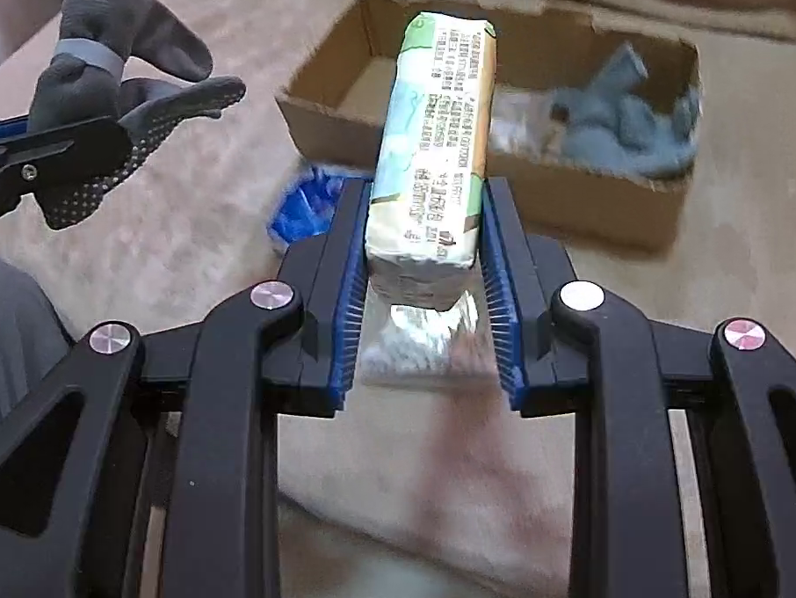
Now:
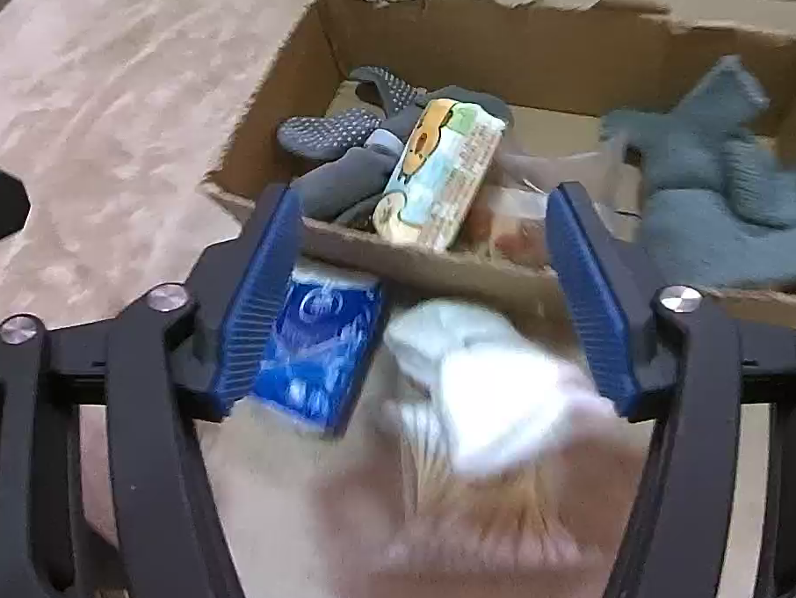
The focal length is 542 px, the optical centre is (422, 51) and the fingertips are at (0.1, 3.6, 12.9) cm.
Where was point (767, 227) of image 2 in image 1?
[638, 148]
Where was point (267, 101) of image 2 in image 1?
[317, 63]
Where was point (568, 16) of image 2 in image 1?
[526, 18]
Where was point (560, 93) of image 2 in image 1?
[521, 76]
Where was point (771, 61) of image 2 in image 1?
[666, 56]
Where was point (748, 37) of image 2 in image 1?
[650, 38]
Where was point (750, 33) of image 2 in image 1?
[651, 36]
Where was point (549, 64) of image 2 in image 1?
[513, 51]
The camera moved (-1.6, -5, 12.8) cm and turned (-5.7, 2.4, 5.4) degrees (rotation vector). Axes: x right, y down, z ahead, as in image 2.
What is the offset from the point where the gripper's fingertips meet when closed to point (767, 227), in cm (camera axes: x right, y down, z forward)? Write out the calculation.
In image 1: (638, 148)
Lens distortion: too large to triangulate
Depth by eye ~ 16.6 cm
Right of the camera ~ 13.0 cm
Down from the camera ~ 6.6 cm
From the fingertips = (right, down, depth) - fingertips = (13.0, 6.6, 16.6) - (0.1, 3.6, 12.9) = (12.9, 3.0, 3.7) cm
Is that point where the fingertips would close? no
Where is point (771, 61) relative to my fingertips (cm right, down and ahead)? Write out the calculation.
In image 1: (666, 56)
Lens distortion: too large to triangulate
Depth by eye ~ 21.4 cm
Right of the camera ~ 16.2 cm
Down from the camera ~ 0.5 cm
From the fingertips = (right, down, depth) - fingertips = (16.2, 0.5, 21.4) - (0.1, 3.6, 12.9) = (16.1, -3.1, 8.5) cm
Is that point where the fingertips would close? no
